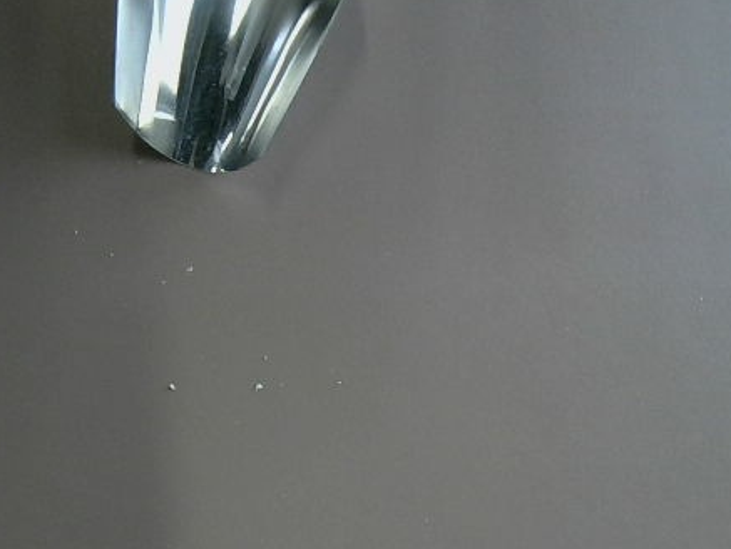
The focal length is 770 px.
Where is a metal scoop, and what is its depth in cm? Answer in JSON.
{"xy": [216, 41], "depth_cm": 34.2}
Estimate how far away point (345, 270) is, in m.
0.37
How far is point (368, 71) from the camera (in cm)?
36.9
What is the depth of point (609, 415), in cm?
38.4
